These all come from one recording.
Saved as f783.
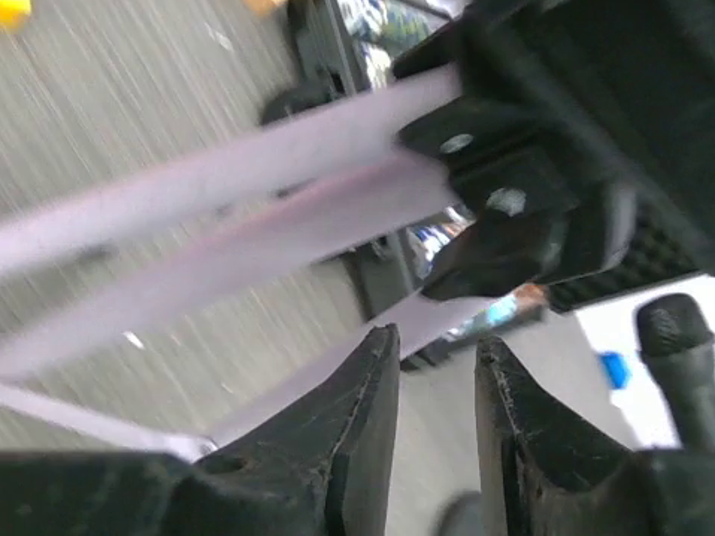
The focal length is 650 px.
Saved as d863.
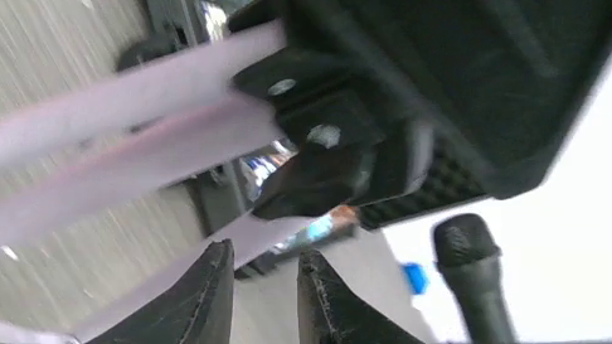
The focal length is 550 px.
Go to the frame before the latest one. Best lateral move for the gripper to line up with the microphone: right.
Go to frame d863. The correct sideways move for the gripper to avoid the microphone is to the left.
